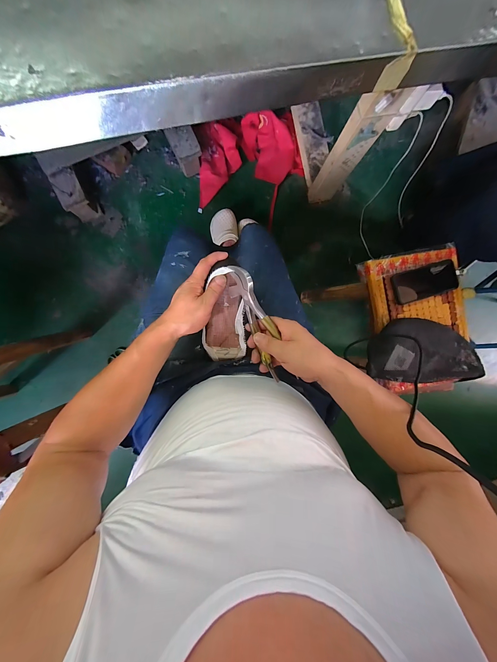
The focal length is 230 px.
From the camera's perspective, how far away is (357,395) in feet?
1.028

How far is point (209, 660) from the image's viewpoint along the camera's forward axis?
0.444ft

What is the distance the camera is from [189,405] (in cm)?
37.5

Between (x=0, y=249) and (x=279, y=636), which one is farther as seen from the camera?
(x=0, y=249)

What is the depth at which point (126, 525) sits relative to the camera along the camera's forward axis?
0.196m

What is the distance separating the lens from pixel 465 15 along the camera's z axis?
0.660m

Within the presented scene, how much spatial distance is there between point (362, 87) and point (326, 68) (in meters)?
0.075

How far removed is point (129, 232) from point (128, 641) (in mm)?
1065

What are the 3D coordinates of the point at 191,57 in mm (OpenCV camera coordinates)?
(-80, -386, 328)

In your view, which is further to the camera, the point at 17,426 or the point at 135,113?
the point at 17,426

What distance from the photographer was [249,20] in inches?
12.82

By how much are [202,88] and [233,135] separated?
26.88 inches

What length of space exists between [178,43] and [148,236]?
0.692m

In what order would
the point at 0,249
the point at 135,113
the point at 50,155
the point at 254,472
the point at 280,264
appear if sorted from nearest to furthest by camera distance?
the point at 254,472 → the point at 135,113 → the point at 280,264 → the point at 50,155 → the point at 0,249

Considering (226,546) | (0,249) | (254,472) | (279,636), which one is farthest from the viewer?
(0,249)

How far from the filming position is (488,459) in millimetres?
992

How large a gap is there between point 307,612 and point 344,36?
2.114 ft

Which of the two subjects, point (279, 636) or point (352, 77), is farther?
point (352, 77)

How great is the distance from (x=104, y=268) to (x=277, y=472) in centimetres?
97.2

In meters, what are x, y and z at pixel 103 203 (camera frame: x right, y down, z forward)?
(-0.568, -0.497, 0.906)

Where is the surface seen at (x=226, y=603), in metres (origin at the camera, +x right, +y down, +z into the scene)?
(-0.015, 0.184, 0.156)

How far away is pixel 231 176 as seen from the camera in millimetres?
944

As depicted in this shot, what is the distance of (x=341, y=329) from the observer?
3.308ft
